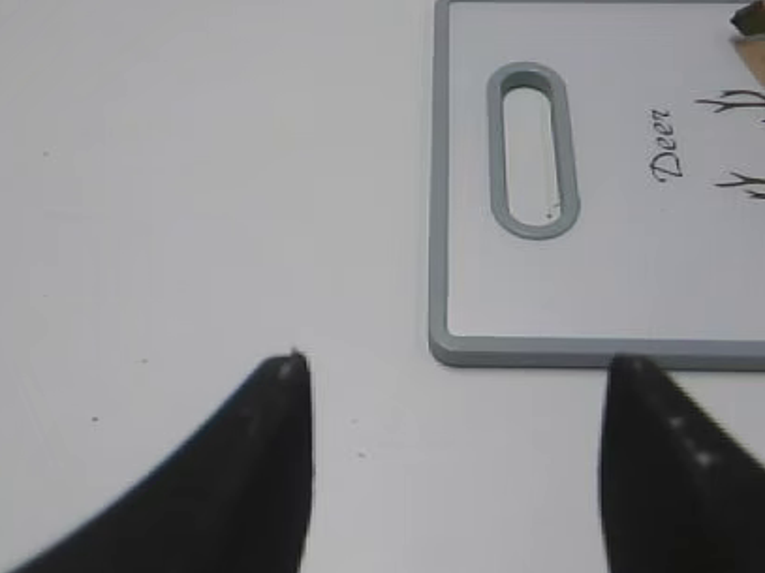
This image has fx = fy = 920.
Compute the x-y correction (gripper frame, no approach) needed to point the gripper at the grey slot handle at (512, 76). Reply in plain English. Aligning the claw with the grey slot handle at (512, 76) in gripper coordinates takes 0.033 metres to the right and 0.044 metres down.
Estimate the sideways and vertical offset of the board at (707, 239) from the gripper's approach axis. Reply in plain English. Aligning the claw with the board at (707, 239) in the gripper's frame takes 0.114 metres to the right and 0.095 metres down.
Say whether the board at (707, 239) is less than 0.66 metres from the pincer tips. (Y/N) Y
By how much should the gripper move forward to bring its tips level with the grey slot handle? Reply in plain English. The fingertips would come level with the grey slot handle after a forward move of 0.361 metres.
